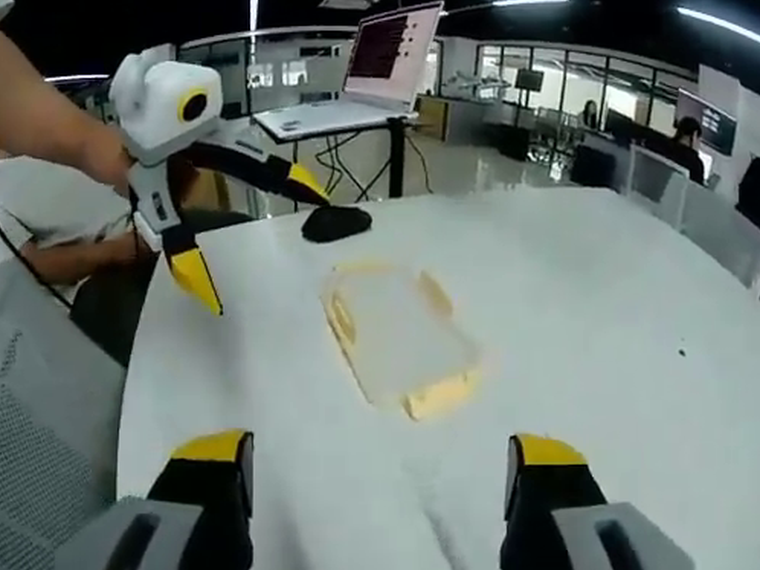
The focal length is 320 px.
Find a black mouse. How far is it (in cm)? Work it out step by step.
Location: (330, 222)
Edges: (304, 224), (370, 224)
Apparent span = 370 - 304 = 66 px
Physical span ≈ 9.5 cm
Distance = focal length * physical span / apparent span = 320 * 9.5 / 66 = 46.1 cm
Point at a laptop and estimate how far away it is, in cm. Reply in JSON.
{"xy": [388, 61], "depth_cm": 55.8}
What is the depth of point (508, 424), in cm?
21.9
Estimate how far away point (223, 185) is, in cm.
168.4
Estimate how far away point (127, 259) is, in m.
0.55
